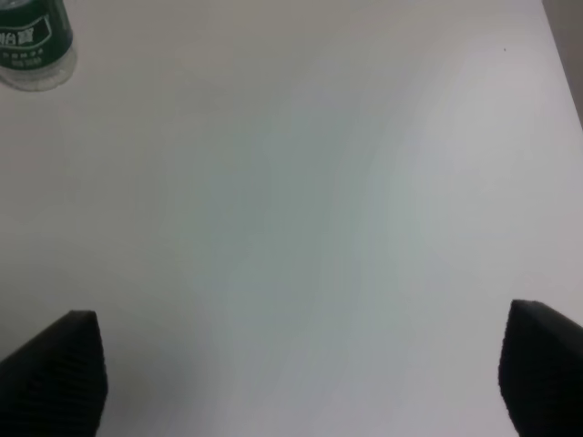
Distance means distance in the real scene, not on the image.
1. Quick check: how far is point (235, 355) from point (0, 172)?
Around 0.192 m.
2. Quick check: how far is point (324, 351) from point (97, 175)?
Around 0.187 m.
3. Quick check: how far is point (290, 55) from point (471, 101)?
Around 0.145 m.
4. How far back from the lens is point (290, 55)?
Around 0.428 m.
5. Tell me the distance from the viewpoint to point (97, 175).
Around 0.369 m.
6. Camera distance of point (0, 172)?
Around 0.361 m.
